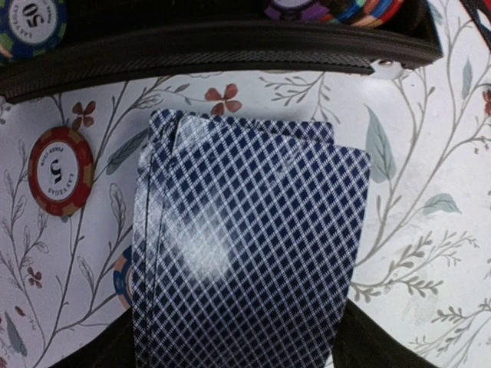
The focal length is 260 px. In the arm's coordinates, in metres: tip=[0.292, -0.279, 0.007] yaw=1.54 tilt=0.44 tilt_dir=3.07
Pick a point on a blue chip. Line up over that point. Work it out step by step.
Blue chip: at (34, 38)
Going straight down, the gripper lands at: (244, 313)
Offset right in the picture ≈ -0.089 m
Offset up in the picture ≈ 0.112 m
Picture right, in the arm's axes = (cos(yaw), sin(yaw)) = (cos(1.54), sin(1.54)) = (0.031, 1.000)
Picture up, in the arm's axes = (-sin(yaw), cos(yaw)) = (-1.000, 0.031)
Move = offset right × picture right + offset up × picture up = -0.089 × (0.031, 1.000) + 0.112 × (-1.000, 0.031) = (-0.115, -0.086) m
New position = tip + move = (0.292, -0.279) + (-0.115, -0.086) = (0.177, -0.365) m
Distance to move = √((-0.115)² + (-0.086)²) = 0.144 m
Lined up already (within 0.02 m)? 0.144 ≥ 0.02, so no
